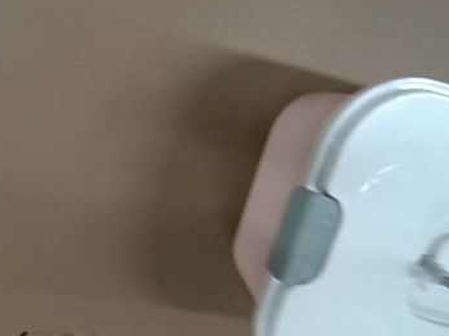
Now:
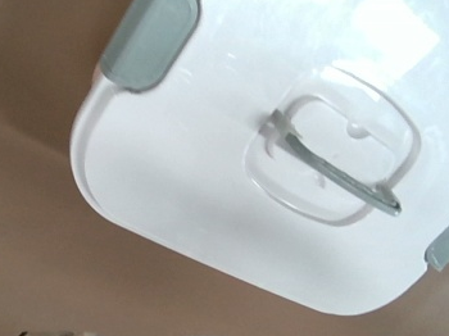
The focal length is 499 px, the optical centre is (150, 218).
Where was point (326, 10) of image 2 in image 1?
[444, 173]
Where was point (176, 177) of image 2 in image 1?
[348, 333]
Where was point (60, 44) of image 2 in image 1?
[198, 226]
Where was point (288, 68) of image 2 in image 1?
[423, 223]
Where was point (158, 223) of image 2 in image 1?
out of view
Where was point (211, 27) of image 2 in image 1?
[353, 218]
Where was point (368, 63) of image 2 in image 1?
out of view
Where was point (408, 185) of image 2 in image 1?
out of view
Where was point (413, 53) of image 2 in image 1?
out of view
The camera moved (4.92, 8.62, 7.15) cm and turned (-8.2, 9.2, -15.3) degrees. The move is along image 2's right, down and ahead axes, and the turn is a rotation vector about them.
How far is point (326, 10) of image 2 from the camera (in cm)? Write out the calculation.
In image 1: (444, 173)
Lens distortion: small
Without the rotation = (444, 173) rotated by (8.2, -9.2, 15.3) degrees = (358, 171)
Disparity in y = 171 - 10 = 161 px
Pixels from centre = 171 - 218 = -47 px
Depth = (focal length * move down - pixels from centre * move ahead) / disparity = (499 * 8.62 - (-47) * 7.15) / 161 = (4301.38 - (-336.05)) / 161 = 4637.43 / 161 = 28.8 cm
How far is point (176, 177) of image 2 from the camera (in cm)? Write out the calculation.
In image 1: (348, 333)
Lens distortion: small
Without the rotation = (348, 333) rotated by (8.2, -9.2, 15.3) degrees = (232, 291)
Disparity in y = 291 - 177 = 114 px
Pixels from centre = 291 - 218 = 73 px
Depth = (focal length * move down - pixels from centre * move ahead) / disparity = (499 * 8.62 - 73 * 7.15) / 114 = (4301.38 - 521.95) / 114 = 3779.43 / 114 = 33.2 cm
